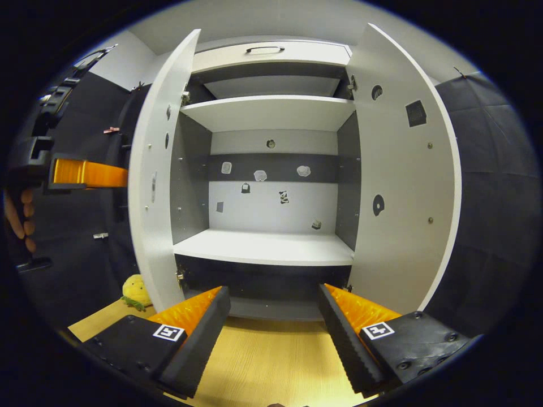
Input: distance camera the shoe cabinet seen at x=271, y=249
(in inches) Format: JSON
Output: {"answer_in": 19.3}
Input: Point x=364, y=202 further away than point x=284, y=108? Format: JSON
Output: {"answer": false}
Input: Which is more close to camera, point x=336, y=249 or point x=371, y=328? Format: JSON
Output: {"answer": "point x=371, y=328"}
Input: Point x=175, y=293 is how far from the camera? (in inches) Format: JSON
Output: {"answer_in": 16.2}
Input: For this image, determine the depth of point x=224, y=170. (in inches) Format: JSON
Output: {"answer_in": 27.2}
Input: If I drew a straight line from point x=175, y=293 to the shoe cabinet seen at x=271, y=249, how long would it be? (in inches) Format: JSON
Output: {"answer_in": 13.0}
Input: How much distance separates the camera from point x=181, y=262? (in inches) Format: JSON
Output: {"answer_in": 18.7}
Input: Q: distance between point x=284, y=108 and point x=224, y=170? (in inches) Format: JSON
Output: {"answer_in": 14.2}
